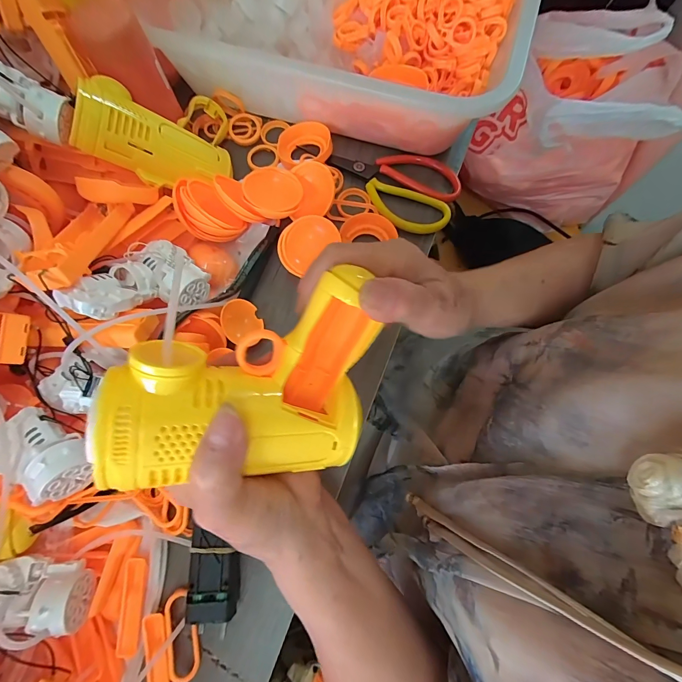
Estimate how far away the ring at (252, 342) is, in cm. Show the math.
Edges: (235, 351), (284, 351)
Physical size ≈ 2.6 cm
Size in pixels = 284 - 235 = 49 px
Focal length ≈ 340 px
Distance = focal length · physical size / size in pixels = 340 · 2.6 / 49 = 18.0 cm
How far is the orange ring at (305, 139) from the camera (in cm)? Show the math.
Edges: (277, 145), (332, 145)
Physical size ≈ 6.0 cm
Size in pixels = 332 - 277 = 55 px
Distance = focal length · physical size / size in pixels = 340 · 6.0 / 55 = 37.1 cm
